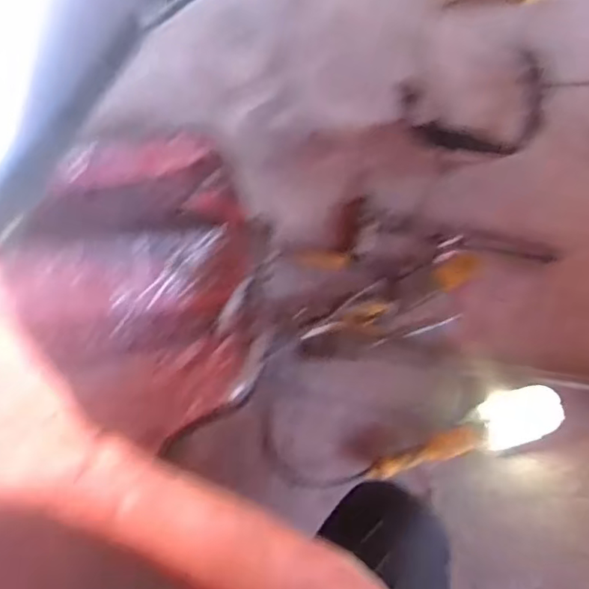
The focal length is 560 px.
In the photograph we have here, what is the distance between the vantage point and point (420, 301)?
91.7 centimetres

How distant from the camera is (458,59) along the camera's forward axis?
3.530ft

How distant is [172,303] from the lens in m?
0.942

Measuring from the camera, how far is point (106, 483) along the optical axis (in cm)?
38.0

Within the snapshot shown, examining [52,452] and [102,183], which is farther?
[102,183]

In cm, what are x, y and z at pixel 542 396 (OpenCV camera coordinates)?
(37.7, 15.3, 80.9)

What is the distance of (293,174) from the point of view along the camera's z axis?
1050 millimetres

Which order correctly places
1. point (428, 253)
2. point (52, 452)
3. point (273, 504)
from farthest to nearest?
1. point (428, 253)
2. point (273, 504)
3. point (52, 452)

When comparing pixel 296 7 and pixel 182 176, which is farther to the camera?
pixel 296 7

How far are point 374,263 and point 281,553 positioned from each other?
0.640 m

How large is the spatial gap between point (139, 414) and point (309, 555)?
1.831 feet

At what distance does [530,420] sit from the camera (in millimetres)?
809

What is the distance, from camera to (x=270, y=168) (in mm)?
1055

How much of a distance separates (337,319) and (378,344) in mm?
81

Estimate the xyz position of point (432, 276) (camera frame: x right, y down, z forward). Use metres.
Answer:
(0.228, -0.028, 0.922)

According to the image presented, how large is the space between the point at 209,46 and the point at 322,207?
1.218 feet

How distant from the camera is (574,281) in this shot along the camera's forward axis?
3.948 ft

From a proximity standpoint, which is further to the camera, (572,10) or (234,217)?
(572,10)

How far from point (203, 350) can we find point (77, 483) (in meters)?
0.544

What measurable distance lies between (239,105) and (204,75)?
0.082 m

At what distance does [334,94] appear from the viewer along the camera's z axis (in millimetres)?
1093

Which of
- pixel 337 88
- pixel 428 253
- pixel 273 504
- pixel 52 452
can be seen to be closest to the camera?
pixel 52 452

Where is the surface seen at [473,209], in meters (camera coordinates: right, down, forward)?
(0.305, -0.140, 0.958)
